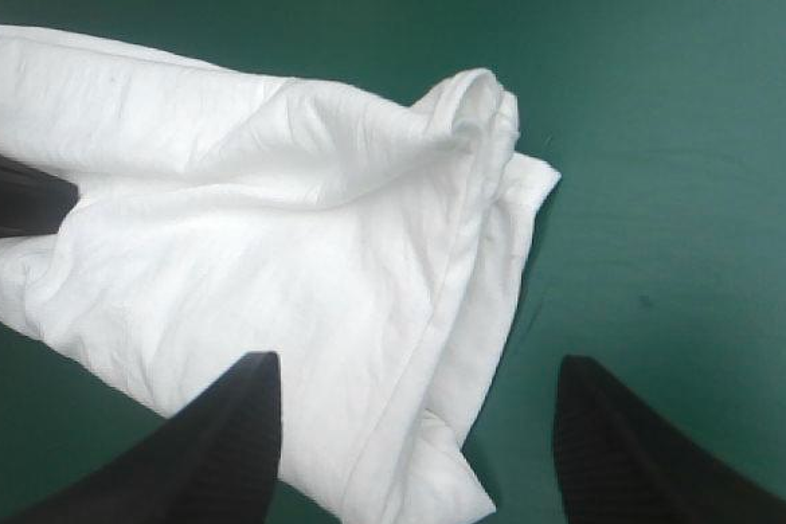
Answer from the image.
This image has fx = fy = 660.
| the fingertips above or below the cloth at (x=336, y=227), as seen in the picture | Below. |
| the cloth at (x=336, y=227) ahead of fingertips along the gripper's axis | 14.7 cm. |
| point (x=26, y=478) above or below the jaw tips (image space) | Below. |
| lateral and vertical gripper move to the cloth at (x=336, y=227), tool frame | Left by 3.2 cm / down by 2.1 cm. |
